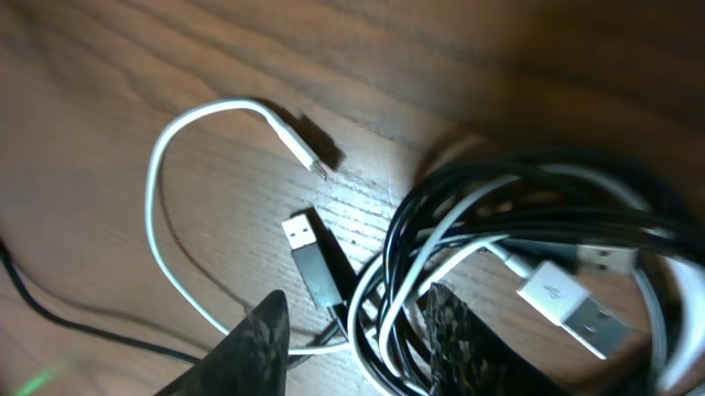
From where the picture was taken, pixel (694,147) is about 9.6cm away.
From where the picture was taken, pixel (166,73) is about 15.0cm away.
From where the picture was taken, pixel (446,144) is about 11.9cm away.
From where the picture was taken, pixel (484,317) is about 13.5cm away.
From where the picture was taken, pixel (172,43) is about 14.5cm away.
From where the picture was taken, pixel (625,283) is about 11.3cm away.
